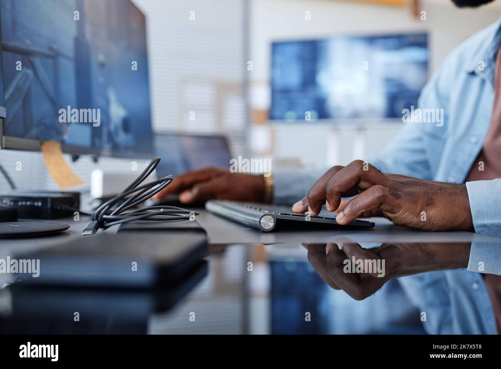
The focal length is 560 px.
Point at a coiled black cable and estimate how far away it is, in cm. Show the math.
Location: (126, 203)
Opposite edges: (82, 232), (196, 212)
Size in the image = √((196 − 82)² + (232 − 212)²) = 116 px
Actual size ≈ 12.1 cm
Depth = focal length × actual size / size in the image = 560 × 12.1 / 116 = 58.4 cm
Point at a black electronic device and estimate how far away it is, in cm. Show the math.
Location: (119, 260)
Opposite edges: (18, 275), (206, 252)
Size in the image = √((206 − 18)² + (275 − 252)²) = 189 px
Actual size ≈ 12.4 cm
Depth = focal length × actual size / size in the image = 560 × 12.4 / 189 = 36.7 cm
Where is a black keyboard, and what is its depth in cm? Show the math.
Location: (274, 216)
Opposite edges: (205, 207), (374, 225)
Size in the image = √((374 − 205)² + (225 − 207)²) = 170 px
Actual size ≈ 17.8 cm
Depth = focal length × actual size / size in the image = 560 × 17.8 / 170 = 58.6 cm
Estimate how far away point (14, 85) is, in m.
0.648
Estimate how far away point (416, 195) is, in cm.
60.1
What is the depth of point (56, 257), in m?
0.364
